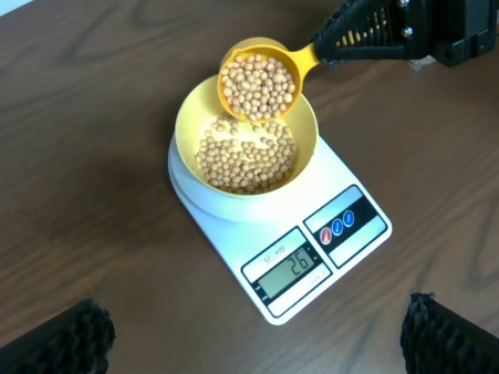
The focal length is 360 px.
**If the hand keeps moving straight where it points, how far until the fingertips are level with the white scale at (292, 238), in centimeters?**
It's 21.3 centimeters.

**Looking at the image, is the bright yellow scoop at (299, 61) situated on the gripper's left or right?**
The bright yellow scoop at (299, 61)? right.

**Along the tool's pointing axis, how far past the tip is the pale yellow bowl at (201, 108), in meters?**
Approximately 0.255 meters.

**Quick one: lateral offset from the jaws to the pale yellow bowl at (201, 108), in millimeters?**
Close to 53 millimeters to the left.

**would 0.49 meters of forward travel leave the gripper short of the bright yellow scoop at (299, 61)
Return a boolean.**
False

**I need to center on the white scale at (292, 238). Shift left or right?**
Confirmed: right.

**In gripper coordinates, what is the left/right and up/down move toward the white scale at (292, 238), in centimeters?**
It's 3.0 centimeters to the right and 11.3 centimeters down in the gripper's frame.

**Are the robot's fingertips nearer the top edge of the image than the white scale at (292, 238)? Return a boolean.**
False.

